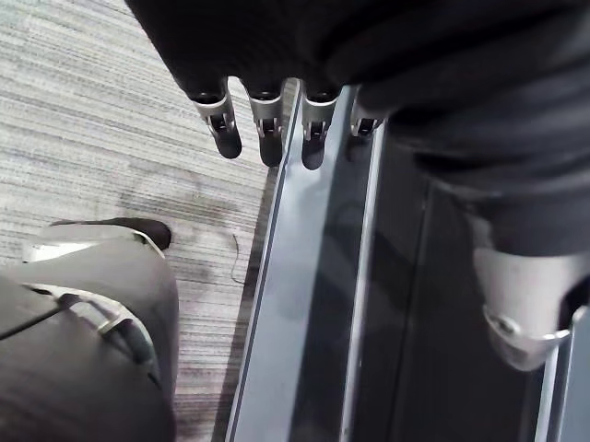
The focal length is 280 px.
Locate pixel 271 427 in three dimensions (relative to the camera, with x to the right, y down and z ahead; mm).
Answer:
(-52, 326, 460)

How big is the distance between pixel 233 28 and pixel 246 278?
0.574 meters

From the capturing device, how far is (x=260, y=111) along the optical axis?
130 mm

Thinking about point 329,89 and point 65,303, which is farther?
point 65,303

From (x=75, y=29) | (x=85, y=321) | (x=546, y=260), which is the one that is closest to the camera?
(x=546, y=260)

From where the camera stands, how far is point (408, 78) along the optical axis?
6.0 centimetres

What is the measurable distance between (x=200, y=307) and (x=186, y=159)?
0.301 meters

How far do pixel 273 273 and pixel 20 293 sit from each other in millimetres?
364

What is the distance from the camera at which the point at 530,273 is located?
0.271ft

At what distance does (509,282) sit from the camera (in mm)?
87

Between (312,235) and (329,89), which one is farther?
(312,235)

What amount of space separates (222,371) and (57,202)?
1.434 feet

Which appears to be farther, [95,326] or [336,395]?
[336,395]

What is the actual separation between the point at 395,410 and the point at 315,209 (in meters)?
0.426

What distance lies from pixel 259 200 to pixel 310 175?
0.156m

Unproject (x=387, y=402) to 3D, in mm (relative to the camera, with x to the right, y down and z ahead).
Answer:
(166, 341, 551)

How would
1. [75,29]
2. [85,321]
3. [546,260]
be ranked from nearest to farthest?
1. [546,260]
2. [85,321]
3. [75,29]

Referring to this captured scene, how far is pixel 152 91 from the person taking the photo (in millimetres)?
556

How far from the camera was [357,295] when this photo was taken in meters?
0.543

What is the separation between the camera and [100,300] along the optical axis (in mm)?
157

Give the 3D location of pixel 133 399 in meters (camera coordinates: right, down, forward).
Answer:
(-0.078, 0.078, 0.128)

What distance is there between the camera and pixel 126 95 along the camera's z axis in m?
0.538

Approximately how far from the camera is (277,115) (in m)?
0.136
